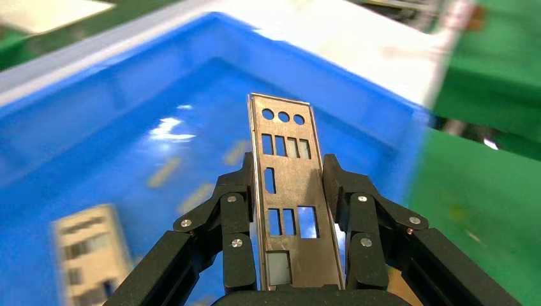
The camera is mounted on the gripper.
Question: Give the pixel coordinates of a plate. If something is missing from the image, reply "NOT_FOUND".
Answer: (286, 191)

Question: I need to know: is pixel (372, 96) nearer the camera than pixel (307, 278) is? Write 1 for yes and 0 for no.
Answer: 0

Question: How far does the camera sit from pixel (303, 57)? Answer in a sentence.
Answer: Its depth is about 39.0 cm.

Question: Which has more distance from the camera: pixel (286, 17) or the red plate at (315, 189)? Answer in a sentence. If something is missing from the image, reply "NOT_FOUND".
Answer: NOT_FOUND

